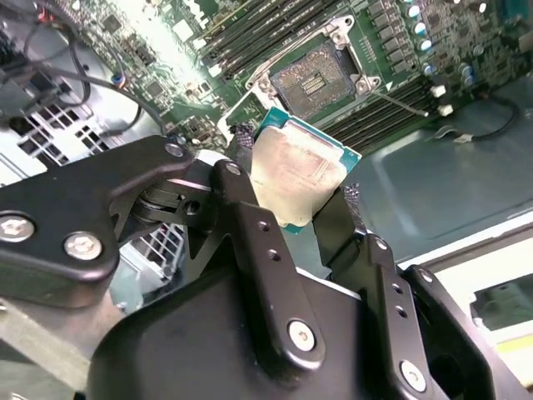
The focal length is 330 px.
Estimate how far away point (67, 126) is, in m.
0.301
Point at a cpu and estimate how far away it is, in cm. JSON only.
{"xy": [299, 172], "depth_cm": 14.3}
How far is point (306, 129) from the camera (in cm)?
13.8
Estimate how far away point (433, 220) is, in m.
0.230
